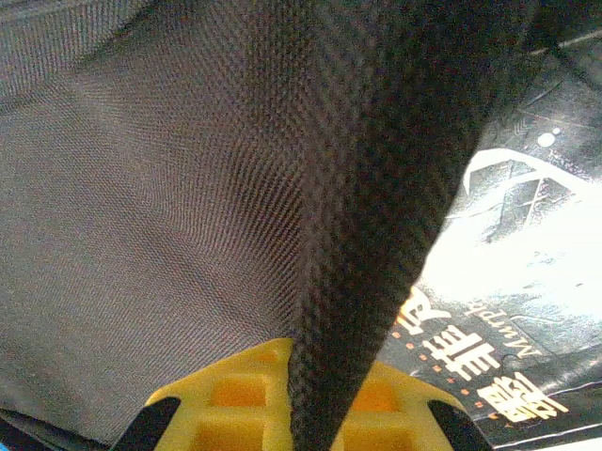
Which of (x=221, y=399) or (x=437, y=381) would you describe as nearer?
(x=221, y=399)

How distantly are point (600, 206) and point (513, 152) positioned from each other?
0.028 meters

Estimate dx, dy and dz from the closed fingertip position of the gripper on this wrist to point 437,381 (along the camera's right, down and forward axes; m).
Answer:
(0.067, 0.043, 0.087)

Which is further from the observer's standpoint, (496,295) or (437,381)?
(437,381)

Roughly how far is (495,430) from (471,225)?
0.381 ft

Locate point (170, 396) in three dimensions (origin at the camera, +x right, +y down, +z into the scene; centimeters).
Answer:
(-2.2, 3.0, 6.4)

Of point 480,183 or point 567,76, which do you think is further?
point 480,183

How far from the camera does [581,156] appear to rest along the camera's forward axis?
0.338 feet

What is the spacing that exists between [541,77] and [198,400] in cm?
11.4

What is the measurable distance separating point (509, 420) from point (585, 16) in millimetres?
165

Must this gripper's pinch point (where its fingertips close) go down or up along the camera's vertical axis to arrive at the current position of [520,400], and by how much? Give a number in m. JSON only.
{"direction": "down", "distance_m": 0.043}

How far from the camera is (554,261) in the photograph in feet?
0.397

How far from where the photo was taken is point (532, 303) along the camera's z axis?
0.133m

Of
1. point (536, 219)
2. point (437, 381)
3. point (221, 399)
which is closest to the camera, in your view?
point (221, 399)

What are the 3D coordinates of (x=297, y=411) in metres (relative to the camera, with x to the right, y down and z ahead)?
(0.000, 0.031, 0.060)

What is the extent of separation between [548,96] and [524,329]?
87mm

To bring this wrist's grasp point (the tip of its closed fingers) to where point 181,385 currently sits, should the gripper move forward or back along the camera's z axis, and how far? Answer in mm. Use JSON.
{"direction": "back", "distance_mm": 26}

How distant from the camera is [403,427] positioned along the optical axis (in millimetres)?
58

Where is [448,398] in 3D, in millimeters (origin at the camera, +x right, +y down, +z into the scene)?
(26, 31, 64)

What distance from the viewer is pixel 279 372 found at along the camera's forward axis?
7.3 centimetres

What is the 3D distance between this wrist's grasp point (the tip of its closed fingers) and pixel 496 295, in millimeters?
87

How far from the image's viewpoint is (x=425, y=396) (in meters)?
0.065

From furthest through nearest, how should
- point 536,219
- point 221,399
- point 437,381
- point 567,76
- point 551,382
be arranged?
point 437,381
point 551,382
point 536,219
point 567,76
point 221,399

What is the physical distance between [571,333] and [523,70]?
0.094 metres

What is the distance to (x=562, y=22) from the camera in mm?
91

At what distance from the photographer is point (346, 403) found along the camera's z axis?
0.223 ft

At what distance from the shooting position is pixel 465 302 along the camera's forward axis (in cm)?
14.8
